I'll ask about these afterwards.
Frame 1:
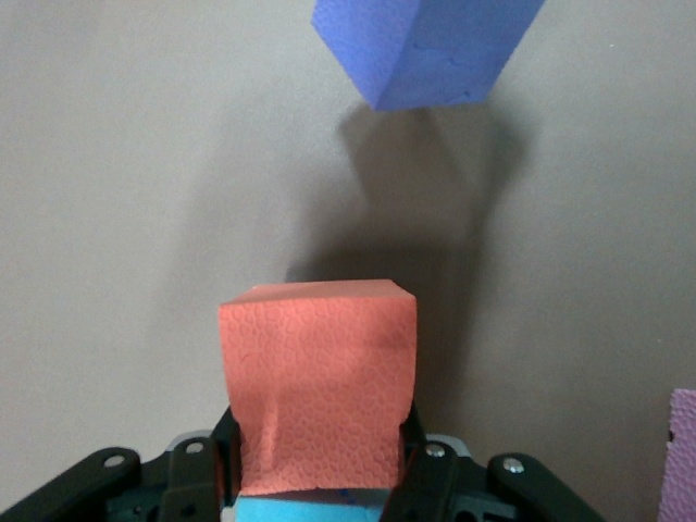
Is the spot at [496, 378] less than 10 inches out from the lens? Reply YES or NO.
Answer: YES
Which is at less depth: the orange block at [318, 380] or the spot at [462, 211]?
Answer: orange block at [318, 380]
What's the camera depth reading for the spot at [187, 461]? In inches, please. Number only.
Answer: 4.3
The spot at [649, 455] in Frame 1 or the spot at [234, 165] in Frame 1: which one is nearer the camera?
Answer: spot at [649, 455] in Frame 1
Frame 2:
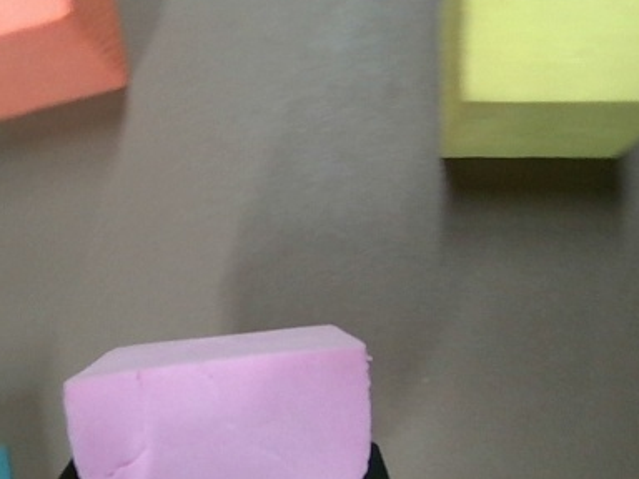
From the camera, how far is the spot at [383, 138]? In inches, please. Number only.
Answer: 10.1
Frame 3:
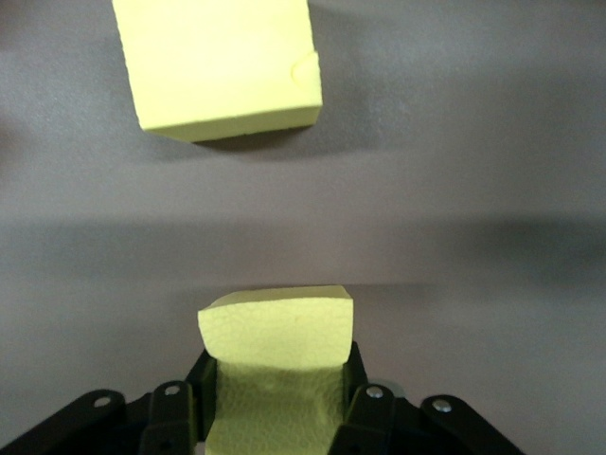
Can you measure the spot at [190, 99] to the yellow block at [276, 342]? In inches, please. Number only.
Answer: 3.6
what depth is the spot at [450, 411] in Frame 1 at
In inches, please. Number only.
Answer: 7.3
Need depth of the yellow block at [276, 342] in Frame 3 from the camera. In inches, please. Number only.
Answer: 5.3
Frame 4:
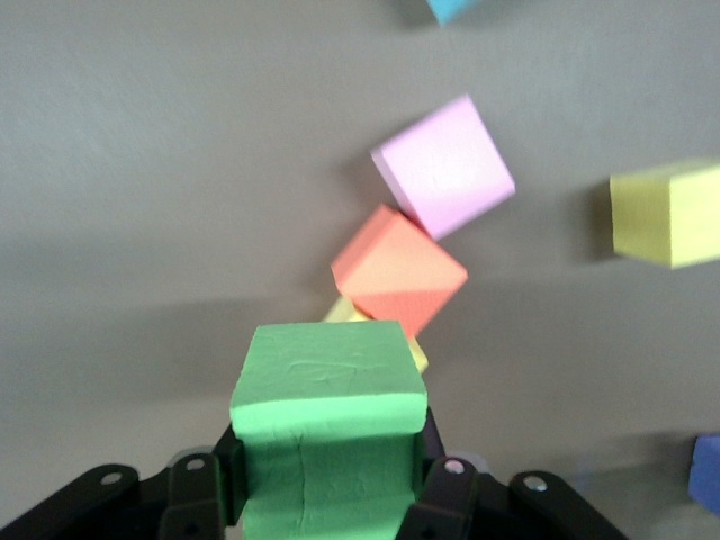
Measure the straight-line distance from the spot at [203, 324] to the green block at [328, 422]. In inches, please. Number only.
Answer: 9.1
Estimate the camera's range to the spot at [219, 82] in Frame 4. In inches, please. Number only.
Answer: 11.4
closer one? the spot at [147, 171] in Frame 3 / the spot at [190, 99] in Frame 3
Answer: spot at [190, 99] in Frame 3
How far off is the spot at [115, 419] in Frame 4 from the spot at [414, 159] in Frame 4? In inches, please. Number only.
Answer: 11.9
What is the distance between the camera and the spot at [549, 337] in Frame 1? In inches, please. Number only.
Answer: 7.4
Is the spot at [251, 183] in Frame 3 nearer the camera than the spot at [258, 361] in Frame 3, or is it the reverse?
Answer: spot at [258, 361] in Frame 3
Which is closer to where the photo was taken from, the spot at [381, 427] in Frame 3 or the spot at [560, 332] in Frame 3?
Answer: spot at [381, 427] in Frame 3
